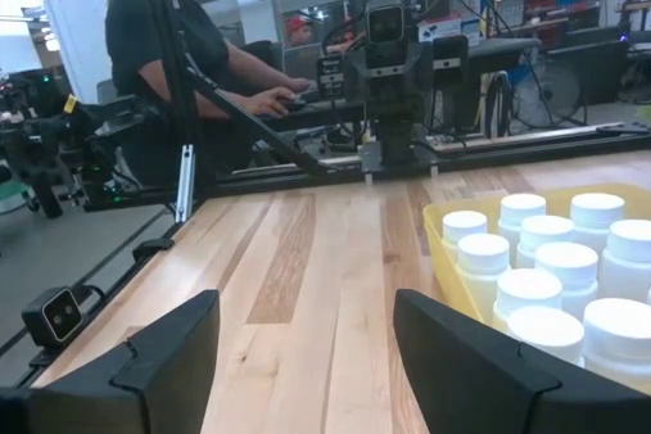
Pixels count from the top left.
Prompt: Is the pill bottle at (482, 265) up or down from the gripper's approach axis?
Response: Down.

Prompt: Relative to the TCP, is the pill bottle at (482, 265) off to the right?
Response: Yes.

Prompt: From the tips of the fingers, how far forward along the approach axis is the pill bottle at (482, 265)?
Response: 18.6 centimetres.

